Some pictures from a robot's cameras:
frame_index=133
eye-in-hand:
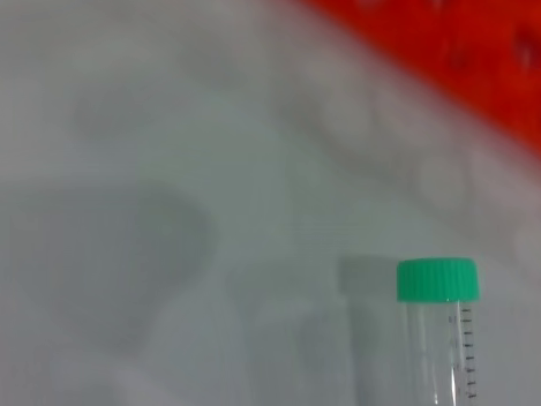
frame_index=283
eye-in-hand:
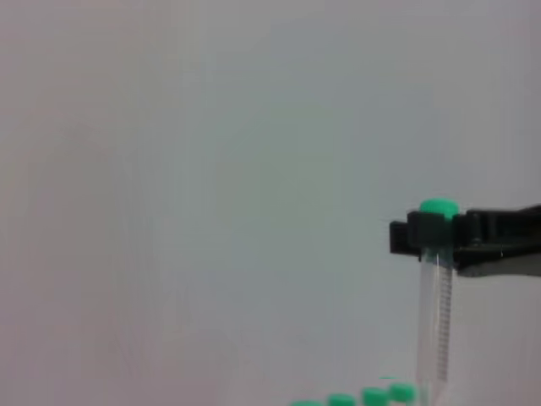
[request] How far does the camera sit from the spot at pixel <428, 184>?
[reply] 45.6 centimetres.
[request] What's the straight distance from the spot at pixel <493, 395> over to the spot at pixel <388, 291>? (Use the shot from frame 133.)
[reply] 4.5 centimetres.
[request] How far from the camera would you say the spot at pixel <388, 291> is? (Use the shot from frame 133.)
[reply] 22.6 centimetres.
